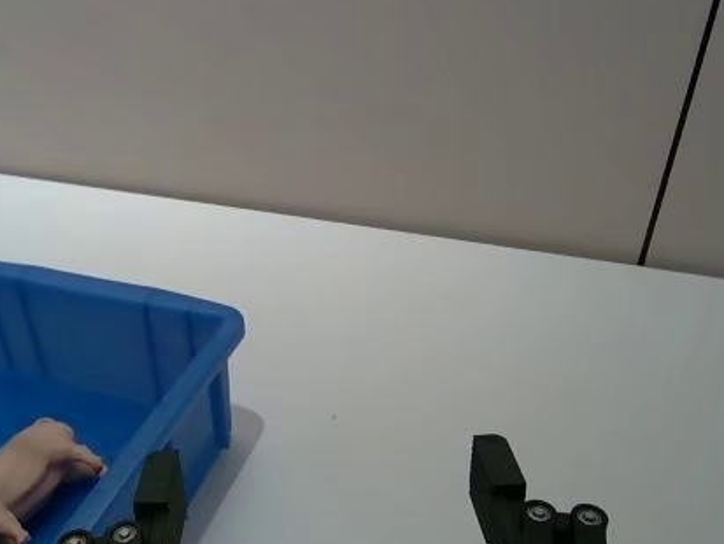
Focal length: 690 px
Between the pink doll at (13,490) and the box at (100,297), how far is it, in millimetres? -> roughly 98 millimetres
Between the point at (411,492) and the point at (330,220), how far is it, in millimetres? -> roughly 282 millimetres
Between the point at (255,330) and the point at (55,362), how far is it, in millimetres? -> roughly 121 millimetres
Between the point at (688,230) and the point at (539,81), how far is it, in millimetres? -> roughly 148 millimetres
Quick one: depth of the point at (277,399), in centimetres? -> 38.0 centimetres.
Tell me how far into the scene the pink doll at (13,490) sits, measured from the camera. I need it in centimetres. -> That's 27.9 centimetres.
